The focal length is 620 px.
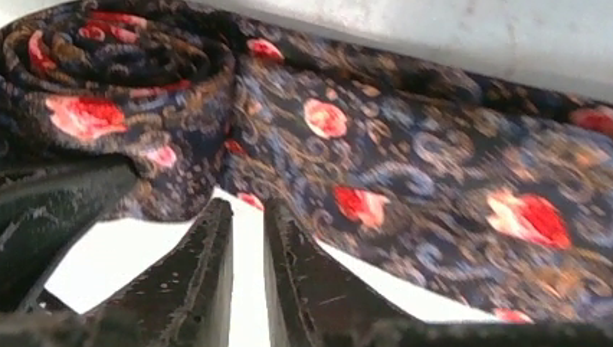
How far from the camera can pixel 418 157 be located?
15.6 cm

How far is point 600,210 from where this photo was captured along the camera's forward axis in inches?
5.50

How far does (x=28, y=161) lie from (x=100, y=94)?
35mm

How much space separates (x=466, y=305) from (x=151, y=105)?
0.338 feet

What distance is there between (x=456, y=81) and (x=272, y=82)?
0.050 meters

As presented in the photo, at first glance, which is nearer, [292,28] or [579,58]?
[579,58]

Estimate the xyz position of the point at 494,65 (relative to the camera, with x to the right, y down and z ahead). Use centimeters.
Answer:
(4.3, -2.5, 14.6)

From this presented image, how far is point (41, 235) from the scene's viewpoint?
16.9 cm

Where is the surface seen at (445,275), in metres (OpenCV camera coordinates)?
(0.038, 0.028, 0.177)

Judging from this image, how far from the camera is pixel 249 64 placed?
17.2cm

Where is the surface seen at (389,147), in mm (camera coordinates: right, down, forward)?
(20, -7, 160)

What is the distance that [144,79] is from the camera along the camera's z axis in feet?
0.535

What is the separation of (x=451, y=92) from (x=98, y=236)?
194 mm

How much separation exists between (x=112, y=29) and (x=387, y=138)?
8.2cm

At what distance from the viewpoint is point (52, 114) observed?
0.502 feet

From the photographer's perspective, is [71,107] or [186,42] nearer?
[71,107]

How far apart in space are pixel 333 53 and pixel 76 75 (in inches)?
2.66

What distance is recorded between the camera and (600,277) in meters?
0.150

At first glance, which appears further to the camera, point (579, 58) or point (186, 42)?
point (186, 42)

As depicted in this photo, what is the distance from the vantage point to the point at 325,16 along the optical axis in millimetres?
161

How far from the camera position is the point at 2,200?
150 millimetres
